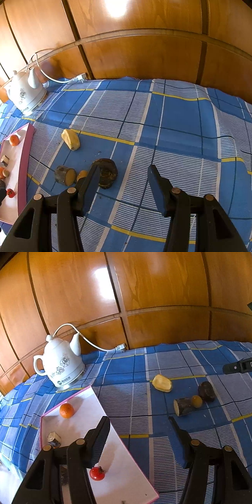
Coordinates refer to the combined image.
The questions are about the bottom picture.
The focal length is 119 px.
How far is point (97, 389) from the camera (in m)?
0.330
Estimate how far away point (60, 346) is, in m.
0.322
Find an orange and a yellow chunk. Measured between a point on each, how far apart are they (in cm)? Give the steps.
Orange: pixel (66, 410), depth ~ 25.2 cm
Yellow chunk: pixel (162, 383), depth ~ 27.6 cm
Offset across the image ~ 24.1 cm
Depth offset = 27.6 - 25.2 = 2.4 cm
Straight-line distance = sqrt(offset across the image**2 + depth offset**2) = sqrt(24.1**2 + 2.4**2) = 24.2 cm
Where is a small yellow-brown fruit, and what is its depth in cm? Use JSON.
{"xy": [197, 401], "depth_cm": 22.6}
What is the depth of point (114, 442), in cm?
20.6
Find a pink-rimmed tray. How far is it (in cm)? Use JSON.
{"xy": [87, 413], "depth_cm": 26.9}
